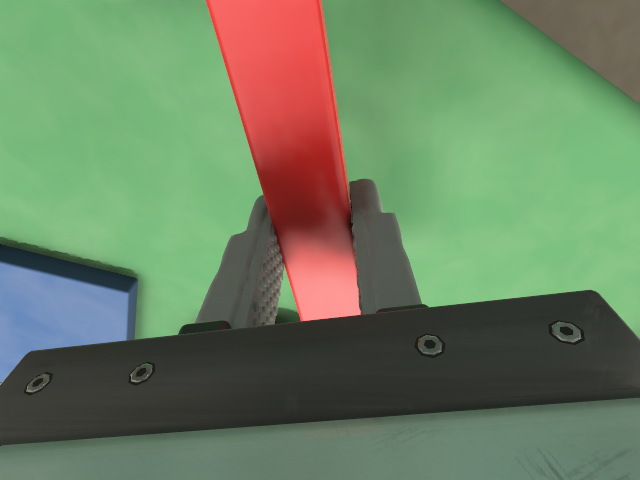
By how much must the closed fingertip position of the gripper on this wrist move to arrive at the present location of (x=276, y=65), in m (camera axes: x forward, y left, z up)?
(-0.056, 0.011, 0.033)

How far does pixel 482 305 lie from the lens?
0.063 meters

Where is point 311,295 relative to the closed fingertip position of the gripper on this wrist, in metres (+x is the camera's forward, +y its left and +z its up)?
(-0.009, 0.003, -0.036)

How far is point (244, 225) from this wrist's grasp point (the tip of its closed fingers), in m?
0.114

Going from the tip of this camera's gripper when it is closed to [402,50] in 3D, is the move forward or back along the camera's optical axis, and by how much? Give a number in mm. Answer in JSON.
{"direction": "forward", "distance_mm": 37}

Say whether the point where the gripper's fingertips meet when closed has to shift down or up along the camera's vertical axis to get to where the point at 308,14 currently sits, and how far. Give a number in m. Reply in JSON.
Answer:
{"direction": "up", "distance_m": 0.042}

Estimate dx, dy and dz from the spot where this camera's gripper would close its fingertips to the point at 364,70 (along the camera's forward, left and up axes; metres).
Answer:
(0.043, -0.025, 0.078)

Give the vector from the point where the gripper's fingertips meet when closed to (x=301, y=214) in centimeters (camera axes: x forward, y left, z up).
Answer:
(-3.0, 0.6, -0.5)

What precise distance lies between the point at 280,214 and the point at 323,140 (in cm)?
3.0

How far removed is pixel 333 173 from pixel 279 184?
18 mm

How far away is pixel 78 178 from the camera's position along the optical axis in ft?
0.774

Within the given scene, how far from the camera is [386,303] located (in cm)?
8.4

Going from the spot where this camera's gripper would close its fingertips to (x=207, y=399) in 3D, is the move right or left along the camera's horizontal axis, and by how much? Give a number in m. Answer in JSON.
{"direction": "left", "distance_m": 0.017}

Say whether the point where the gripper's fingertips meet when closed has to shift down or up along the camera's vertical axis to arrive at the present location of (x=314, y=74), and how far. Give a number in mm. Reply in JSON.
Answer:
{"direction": "up", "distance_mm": 31}

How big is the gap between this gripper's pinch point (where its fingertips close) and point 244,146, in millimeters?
93

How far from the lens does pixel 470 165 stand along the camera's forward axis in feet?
0.736

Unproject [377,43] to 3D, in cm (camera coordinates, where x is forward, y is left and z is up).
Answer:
(18.8, -3.0, 10.3)

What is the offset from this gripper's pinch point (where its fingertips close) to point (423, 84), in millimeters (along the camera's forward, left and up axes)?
(46, -58, 72)

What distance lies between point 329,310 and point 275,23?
0.336ft

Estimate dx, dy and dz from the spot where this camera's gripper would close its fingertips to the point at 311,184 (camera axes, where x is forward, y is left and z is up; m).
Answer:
(-0.036, 0.002, 0.004)
